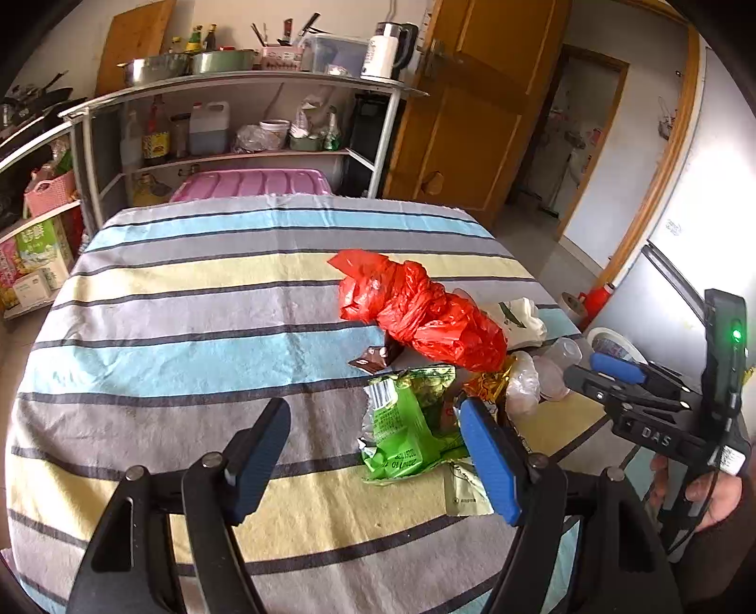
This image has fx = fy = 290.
The real width of the knotted red plastic bag is roughly 43 mm.
Measured along its longest side, the knotted red plastic bag is about 118 mm.
From where the picture was taken, the knotted red plastic bag is about 169 mm away.
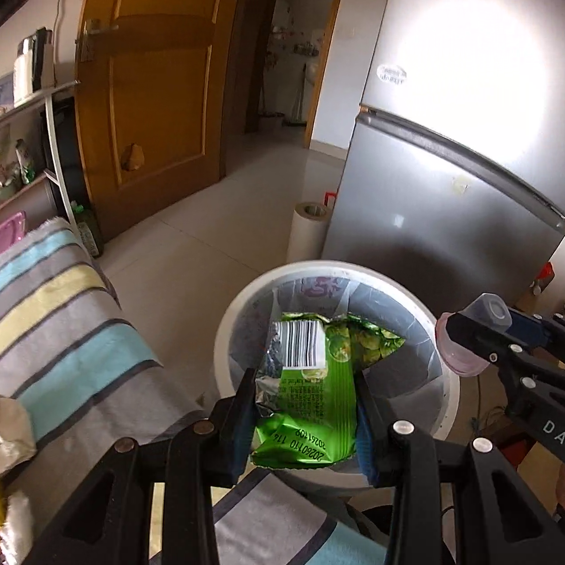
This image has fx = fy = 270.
From where the picture was taken, the grey fridge is about 318 mm away.
